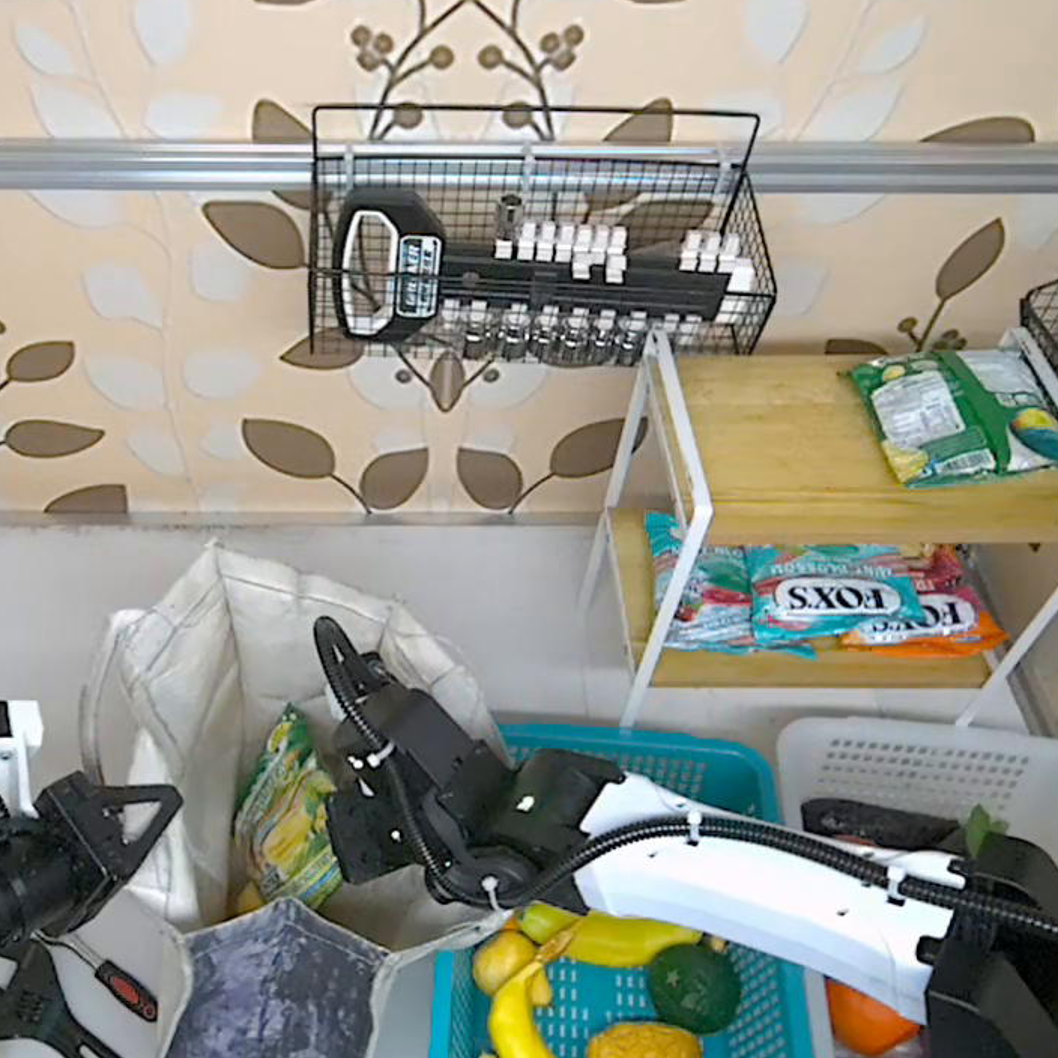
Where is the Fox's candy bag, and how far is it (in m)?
(816, 600), 0.882 m
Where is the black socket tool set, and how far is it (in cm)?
(550, 292), 85.1 cm
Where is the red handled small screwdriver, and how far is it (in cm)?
(111, 977), 89.0 cm
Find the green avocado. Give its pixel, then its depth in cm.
(695, 986), 83.1 cm
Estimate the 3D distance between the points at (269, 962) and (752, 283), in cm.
61.3
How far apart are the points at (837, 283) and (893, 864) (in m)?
0.716
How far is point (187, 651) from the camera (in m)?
0.820
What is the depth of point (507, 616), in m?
1.143
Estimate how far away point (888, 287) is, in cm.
104.2
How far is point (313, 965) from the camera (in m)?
0.703
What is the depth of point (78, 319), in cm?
106.5
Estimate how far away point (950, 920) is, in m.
0.474
